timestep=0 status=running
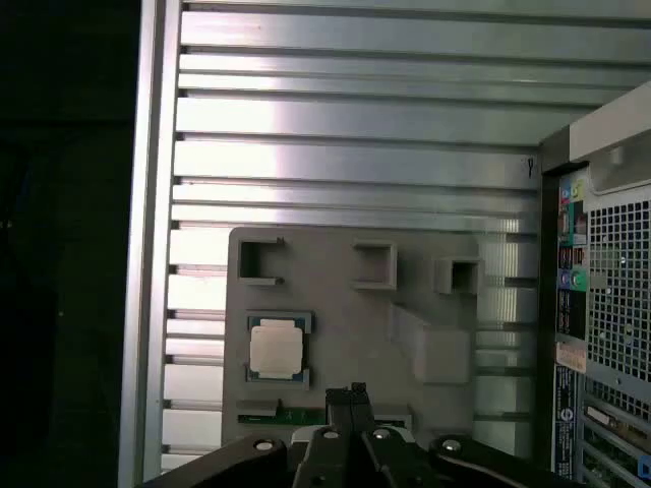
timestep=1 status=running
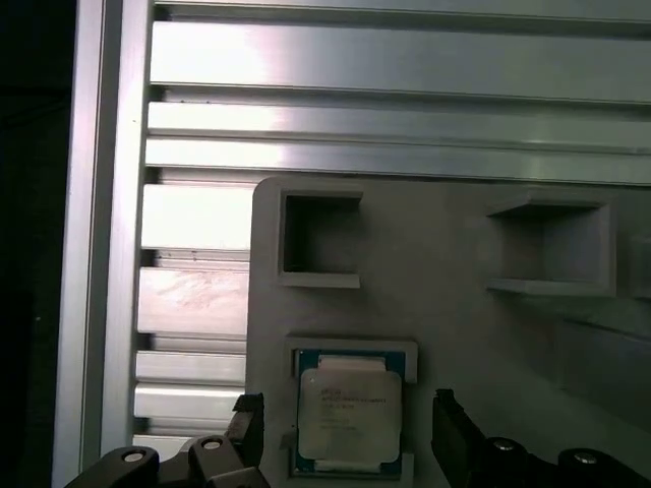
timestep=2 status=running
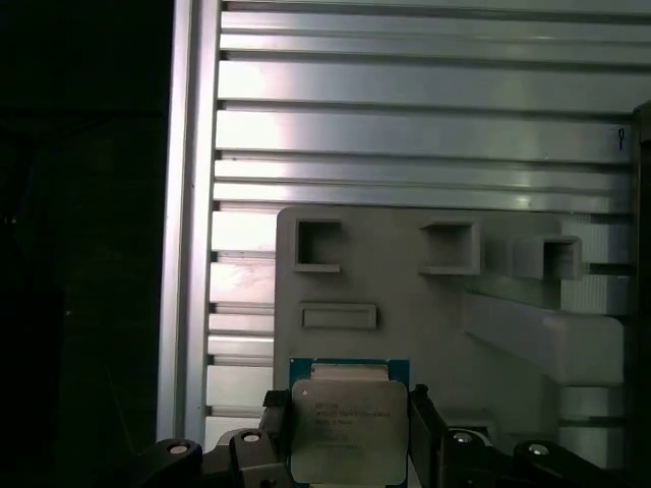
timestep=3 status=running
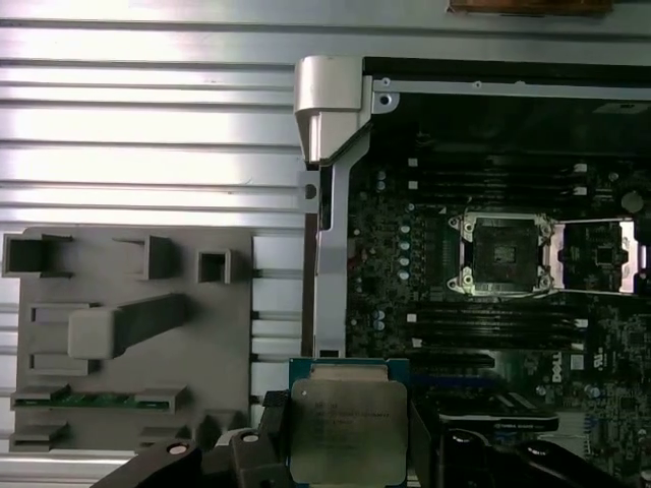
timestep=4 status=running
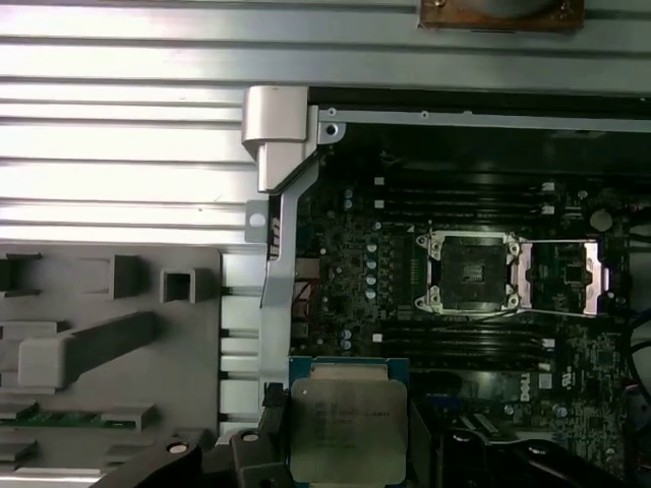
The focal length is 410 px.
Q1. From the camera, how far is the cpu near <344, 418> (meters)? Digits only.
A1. 0.147

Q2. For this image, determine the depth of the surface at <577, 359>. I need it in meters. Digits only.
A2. 0.358

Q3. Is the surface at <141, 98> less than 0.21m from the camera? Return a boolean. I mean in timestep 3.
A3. False

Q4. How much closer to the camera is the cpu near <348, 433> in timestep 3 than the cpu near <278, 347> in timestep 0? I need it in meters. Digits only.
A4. 0.188

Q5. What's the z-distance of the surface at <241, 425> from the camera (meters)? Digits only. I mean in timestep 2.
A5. 0.305

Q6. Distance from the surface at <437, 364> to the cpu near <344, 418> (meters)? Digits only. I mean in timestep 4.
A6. 0.234

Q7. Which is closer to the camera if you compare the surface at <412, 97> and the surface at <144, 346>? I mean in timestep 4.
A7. surface at <412, 97>

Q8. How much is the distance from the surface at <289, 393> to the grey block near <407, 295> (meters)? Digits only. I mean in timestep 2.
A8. 0.175

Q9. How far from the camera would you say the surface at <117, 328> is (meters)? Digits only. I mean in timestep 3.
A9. 0.241

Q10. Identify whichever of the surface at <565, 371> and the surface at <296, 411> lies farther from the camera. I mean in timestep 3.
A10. surface at <565, 371>

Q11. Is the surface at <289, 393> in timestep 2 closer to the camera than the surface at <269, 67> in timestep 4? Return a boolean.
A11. True

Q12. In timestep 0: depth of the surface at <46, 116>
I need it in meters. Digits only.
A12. 1.218

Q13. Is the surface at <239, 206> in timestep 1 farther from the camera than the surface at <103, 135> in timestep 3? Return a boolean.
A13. False

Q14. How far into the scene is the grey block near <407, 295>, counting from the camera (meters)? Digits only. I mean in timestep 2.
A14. 0.306

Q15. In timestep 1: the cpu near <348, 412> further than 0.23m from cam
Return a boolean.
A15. False

